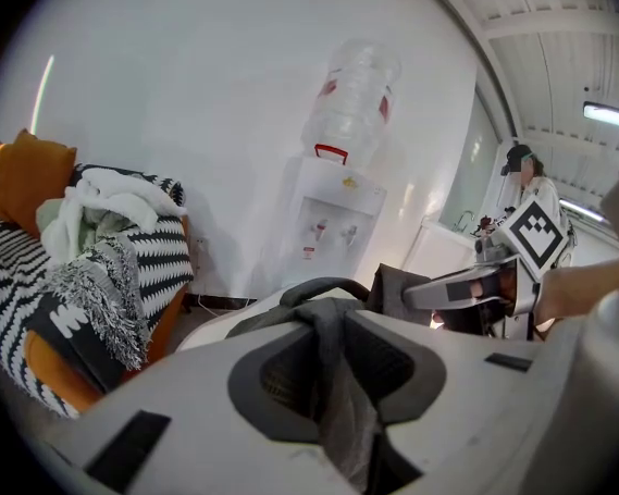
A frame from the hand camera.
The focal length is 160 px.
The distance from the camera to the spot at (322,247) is 0.498 metres.
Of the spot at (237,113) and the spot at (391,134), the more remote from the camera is the spot at (391,134).
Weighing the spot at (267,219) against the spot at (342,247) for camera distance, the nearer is the spot at (342,247).
